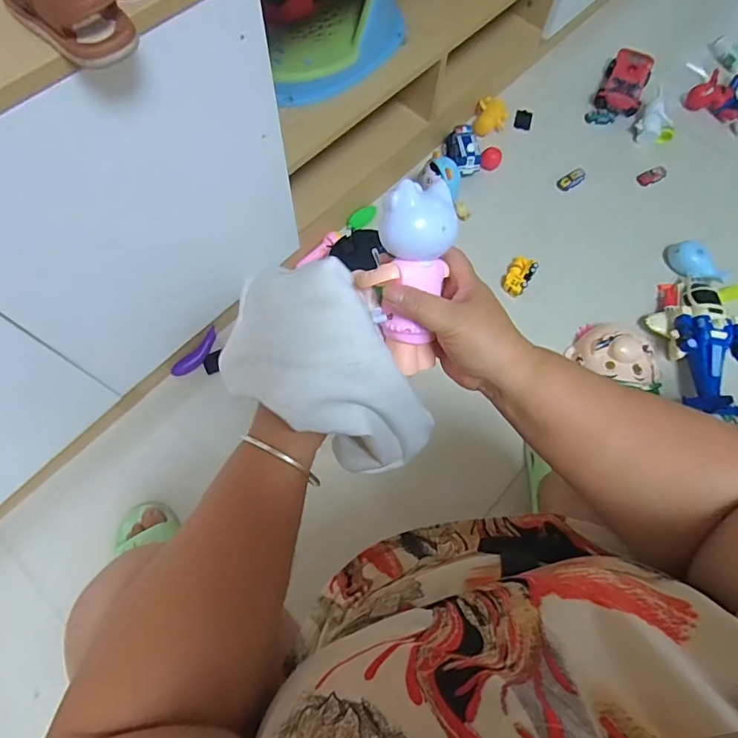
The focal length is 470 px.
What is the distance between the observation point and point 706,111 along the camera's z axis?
3.986 feet

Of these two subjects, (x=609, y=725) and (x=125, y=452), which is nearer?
(x=609, y=725)

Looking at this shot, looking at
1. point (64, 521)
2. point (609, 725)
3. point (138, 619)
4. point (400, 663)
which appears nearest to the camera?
point (609, 725)

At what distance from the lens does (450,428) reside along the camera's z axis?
2.864 feet

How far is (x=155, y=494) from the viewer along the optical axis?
2.755 ft

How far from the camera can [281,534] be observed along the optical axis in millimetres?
317

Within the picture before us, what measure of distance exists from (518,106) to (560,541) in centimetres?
112.1

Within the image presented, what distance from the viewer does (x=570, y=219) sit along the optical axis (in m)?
1.161

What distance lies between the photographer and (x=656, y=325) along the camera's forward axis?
3.033 feet

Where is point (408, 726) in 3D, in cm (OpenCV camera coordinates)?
(1.9, 17.0, 22.3)

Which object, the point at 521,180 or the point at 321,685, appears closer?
the point at 321,685

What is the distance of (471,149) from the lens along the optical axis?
3.312 ft

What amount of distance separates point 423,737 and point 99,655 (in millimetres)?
194

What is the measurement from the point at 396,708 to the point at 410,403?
0.187 metres

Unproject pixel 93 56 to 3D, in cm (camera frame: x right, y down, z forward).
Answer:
(-21.9, -24.9, 37.2)

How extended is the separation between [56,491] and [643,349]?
3.485 feet

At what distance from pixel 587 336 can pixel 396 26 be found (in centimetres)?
66.5

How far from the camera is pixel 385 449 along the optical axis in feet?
1.205

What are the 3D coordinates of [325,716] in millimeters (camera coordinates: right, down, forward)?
(-22, 177, 239)

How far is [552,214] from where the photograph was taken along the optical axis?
119.2 cm

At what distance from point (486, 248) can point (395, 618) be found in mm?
1160

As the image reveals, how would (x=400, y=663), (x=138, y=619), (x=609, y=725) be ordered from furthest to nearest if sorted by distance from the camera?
(x=138, y=619)
(x=400, y=663)
(x=609, y=725)

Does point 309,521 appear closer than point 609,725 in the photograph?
No
